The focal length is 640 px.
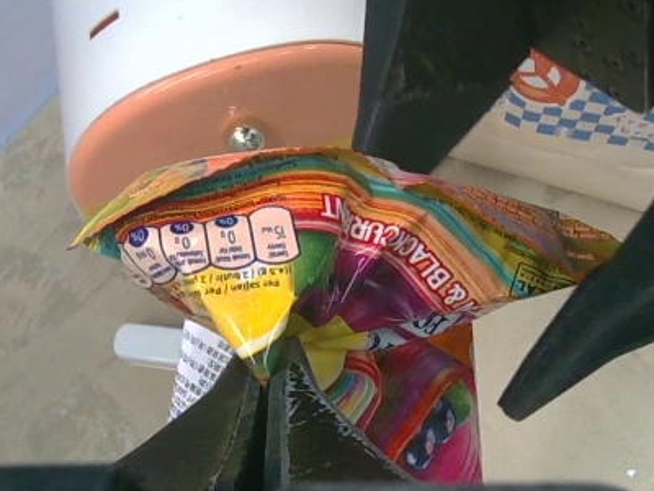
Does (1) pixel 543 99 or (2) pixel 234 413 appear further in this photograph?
(1) pixel 543 99

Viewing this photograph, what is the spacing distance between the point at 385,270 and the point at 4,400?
18.92 inches

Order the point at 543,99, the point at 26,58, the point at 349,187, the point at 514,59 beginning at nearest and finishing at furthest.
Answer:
the point at 349,187
the point at 514,59
the point at 543,99
the point at 26,58

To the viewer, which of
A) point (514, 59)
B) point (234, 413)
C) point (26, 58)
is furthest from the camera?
point (26, 58)

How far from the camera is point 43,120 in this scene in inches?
24.30

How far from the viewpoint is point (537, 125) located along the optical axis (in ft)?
1.431

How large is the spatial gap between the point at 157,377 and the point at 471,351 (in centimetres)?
37.8

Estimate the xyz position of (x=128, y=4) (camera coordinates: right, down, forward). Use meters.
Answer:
(-0.106, -0.129, 0.335)

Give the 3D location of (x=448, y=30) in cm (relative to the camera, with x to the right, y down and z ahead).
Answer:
(3.0, -5.3, 15.6)

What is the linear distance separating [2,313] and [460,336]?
1.581ft

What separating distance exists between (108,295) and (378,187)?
45.4 cm

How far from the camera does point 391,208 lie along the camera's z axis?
0.136 m

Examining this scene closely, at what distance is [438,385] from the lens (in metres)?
0.180

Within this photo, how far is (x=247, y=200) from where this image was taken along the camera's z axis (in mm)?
124

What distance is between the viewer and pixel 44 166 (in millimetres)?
596

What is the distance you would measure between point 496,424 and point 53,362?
0.359 m

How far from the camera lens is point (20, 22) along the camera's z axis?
22.68 inches

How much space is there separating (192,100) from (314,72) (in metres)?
0.064

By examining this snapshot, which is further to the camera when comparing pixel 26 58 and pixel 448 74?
pixel 26 58

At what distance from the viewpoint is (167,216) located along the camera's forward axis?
0.395 feet

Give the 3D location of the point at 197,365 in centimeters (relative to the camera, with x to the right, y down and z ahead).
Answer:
(-2.9, 2.7, 14.3)

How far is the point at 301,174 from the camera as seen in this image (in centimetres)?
12.9

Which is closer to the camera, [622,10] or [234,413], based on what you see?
[234,413]
